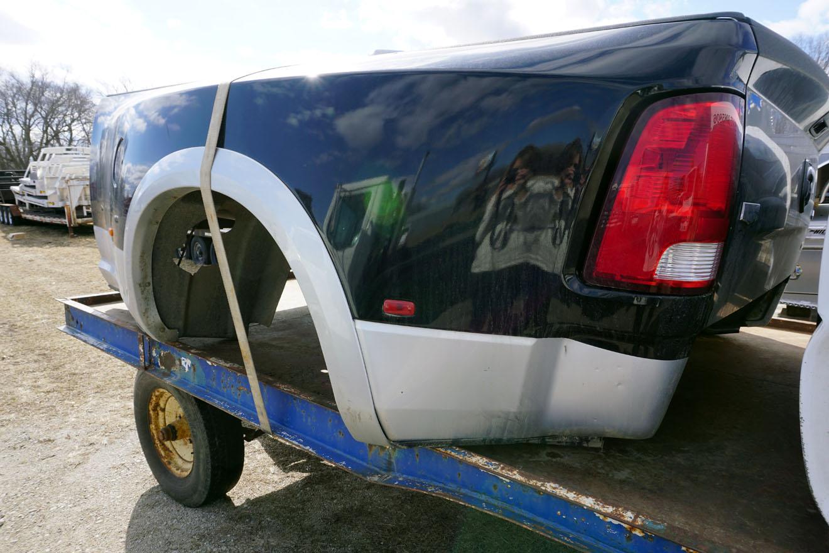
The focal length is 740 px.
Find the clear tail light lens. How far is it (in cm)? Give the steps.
Location: (671, 197)
Edge pixels: (632, 288), (714, 93)
Span in pixels = √((714 − 632)² + (288 − 93)²) = 212 px
True span ≈ 44.2 cm
Depth = focal length × true span ÷ span in pixels = 740 × 44.2 ÷ 212 = 154.3 cm
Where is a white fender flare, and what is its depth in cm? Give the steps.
Location: (290, 244)
Edge pixels: (151, 169), (387, 440)
Span in pixels = √((387 − 151)² + (440 − 169)²) = 359 px
True span ≈ 94.0 cm
Depth = focal length × true span ÷ span in pixels = 740 × 94.0 ÷ 359 = 193.8 cm
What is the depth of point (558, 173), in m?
1.599
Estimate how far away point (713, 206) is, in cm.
153.9
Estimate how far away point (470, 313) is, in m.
1.708
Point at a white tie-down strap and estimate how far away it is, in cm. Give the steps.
Location: (224, 254)
Edge pixels: (219, 85), (266, 431)
Span in pixels = √((266 − 219)² + (431 − 85)²) = 349 px
True span ≈ 102.0 cm
Depth = focal length × true span ÷ span in pixels = 740 × 102.0 ÷ 349 = 216.3 cm
